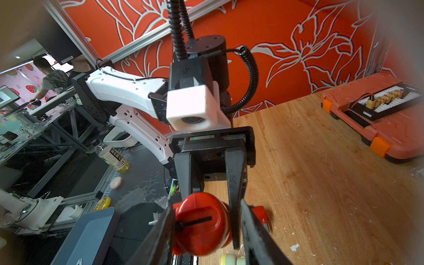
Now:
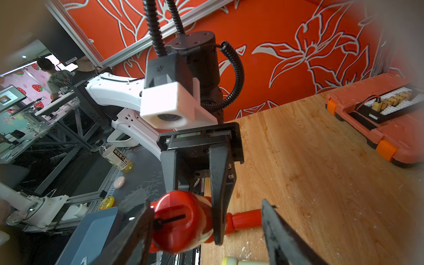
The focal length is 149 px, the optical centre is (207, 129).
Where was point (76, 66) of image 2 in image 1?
[71, 67]
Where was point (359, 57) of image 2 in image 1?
[353, 58]
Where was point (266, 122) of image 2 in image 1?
[263, 121]
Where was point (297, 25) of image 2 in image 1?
[293, 26]
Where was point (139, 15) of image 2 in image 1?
[136, 14]
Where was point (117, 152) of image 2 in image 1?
[114, 151]
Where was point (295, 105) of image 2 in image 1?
[292, 105]
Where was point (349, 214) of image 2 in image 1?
[346, 209]
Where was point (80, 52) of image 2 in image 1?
[77, 51]
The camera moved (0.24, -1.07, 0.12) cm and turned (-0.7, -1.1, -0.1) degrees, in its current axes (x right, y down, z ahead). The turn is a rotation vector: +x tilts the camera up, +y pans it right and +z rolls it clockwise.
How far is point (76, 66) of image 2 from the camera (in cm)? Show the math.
In image 1: (71, 67)
Lens distortion: small, but non-square pixels can throw off triangulation
Depth ≈ 77.1 cm
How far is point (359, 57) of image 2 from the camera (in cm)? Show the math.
In image 1: (353, 58)
Lens distortion: small, but non-square pixels can throw off triangulation
Depth ≈ 57.9 cm
